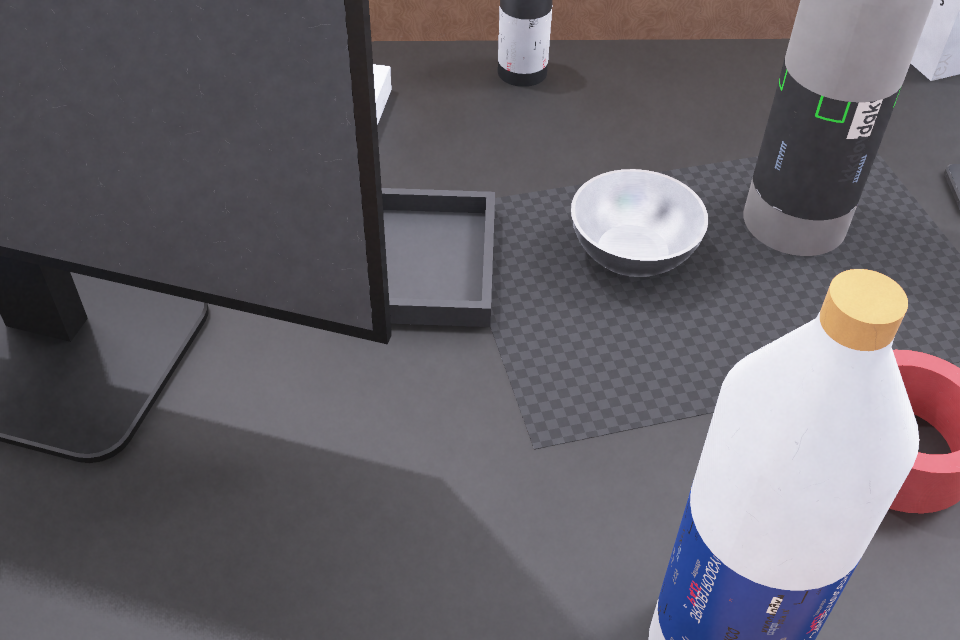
Prompt: Could you tell me whether the bowl seen at <638, 221> would fit into a gap 4 cm wide? (Y/N)
Response: N.

Prompt: Which one is closer up, the bottle seen at <794, 474> or the tray seen at <439, 256>?
Response: bottle

